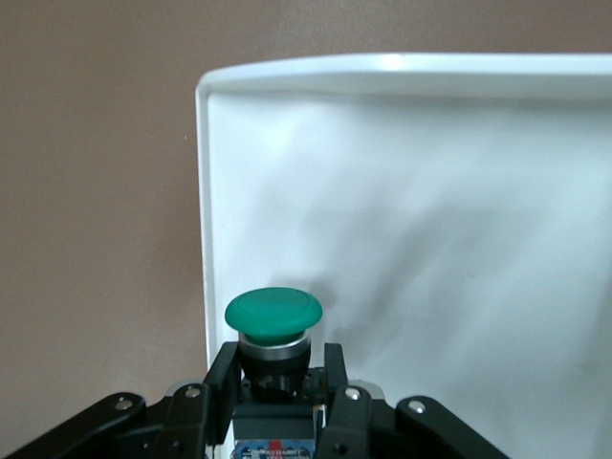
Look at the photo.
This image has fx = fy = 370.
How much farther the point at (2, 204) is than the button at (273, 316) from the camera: 15.3 cm.
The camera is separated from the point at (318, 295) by 21.9 cm.
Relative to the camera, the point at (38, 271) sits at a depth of 30.5 cm.
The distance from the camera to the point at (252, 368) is 14.1 cm.
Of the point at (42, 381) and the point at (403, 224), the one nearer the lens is the point at (403, 224).
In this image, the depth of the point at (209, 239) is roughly 21.8 cm.
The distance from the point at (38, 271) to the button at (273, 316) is 26.9 cm.
